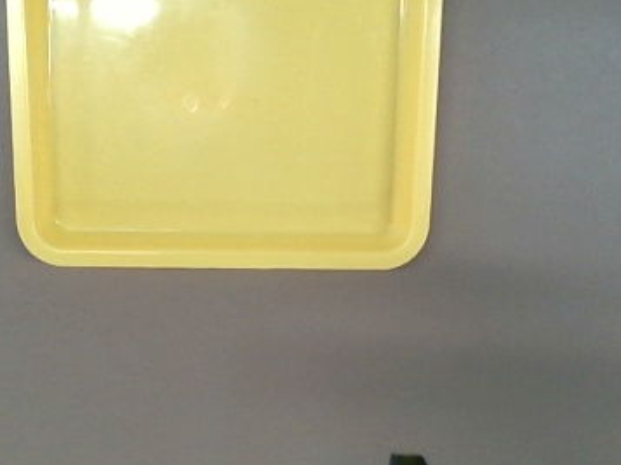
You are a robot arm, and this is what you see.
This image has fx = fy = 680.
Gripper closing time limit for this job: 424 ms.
From where this photo was taken, how far away is the yellow tray at (223, 93) in inches?
=> 21.5
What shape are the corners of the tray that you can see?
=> Rounded
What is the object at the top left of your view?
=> It is a yellow tray.
From this vantage point, how far off is pixel (138, 89) in inches?
=> 21.2
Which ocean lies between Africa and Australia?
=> The Indian Ocean lies between Africa and Australia.
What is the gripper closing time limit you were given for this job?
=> The gripper closing time limit is 424 ms.
Give me the depth of pixel (359, 42). (in inches)
=> 21.6
distance from camera to pixel (247, 309) in inches?
=> 22.8
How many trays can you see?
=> There is one tray in view.
